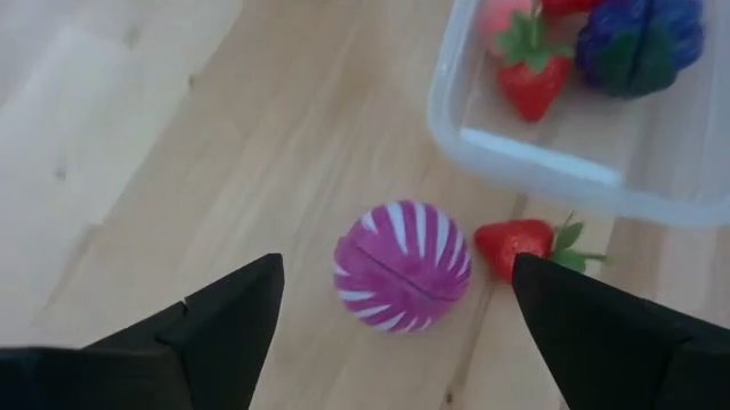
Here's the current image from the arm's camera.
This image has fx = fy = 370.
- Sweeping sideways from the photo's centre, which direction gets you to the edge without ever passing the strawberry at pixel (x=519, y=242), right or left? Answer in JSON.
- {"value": "left"}
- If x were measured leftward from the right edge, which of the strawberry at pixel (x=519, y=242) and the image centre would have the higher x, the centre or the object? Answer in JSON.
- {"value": "the centre"}
